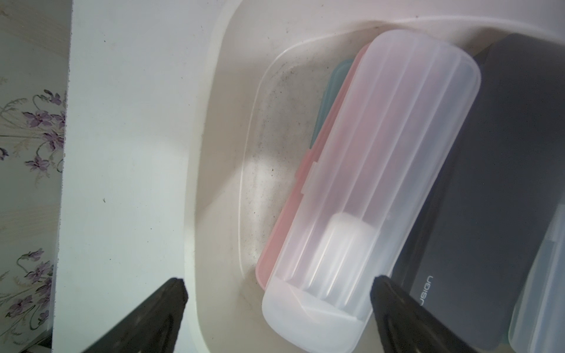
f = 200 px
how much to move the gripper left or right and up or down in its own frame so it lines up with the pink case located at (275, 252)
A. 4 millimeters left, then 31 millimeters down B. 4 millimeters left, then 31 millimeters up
A. 4 millimeters left, then 31 millimeters down
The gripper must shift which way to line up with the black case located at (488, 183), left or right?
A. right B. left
A. right
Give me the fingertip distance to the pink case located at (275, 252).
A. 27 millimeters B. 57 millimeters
B. 57 millimeters
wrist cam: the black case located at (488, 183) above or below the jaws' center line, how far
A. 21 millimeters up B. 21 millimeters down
A. 21 millimeters up
